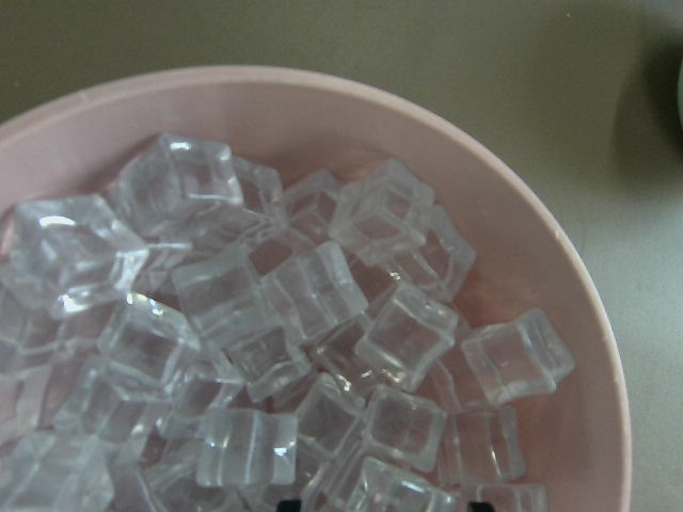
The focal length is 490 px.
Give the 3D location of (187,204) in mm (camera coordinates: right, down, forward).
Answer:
(-41, -13, 130)

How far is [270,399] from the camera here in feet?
0.543

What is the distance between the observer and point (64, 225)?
0.123 metres

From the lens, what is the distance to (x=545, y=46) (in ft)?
0.856

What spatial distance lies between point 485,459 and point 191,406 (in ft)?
0.334

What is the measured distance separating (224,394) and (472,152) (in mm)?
105

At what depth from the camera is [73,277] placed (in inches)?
4.78

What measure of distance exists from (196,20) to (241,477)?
6.86 inches

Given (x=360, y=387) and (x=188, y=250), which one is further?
(x=360, y=387)

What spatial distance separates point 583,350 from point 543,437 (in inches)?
1.50

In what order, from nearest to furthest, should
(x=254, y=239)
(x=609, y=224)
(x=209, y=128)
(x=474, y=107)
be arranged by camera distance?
(x=209, y=128), (x=254, y=239), (x=474, y=107), (x=609, y=224)

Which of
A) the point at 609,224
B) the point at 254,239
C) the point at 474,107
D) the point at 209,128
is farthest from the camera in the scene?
the point at 609,224

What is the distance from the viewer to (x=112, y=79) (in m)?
0.191

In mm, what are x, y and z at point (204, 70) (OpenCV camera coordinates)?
(-30, -39, 106)

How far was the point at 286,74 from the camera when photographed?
0.112 metres

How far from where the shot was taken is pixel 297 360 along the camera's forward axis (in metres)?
0.162

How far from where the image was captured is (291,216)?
0.518ft

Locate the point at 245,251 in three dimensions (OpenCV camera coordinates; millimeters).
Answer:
(-30, -1, 154)

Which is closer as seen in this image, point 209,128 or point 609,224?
point 209,128

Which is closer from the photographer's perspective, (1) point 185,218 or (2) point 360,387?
(1) point 185,218

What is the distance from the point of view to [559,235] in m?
0.137

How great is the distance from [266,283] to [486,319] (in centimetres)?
7.9

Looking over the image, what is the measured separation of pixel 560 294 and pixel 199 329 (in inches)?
4.33
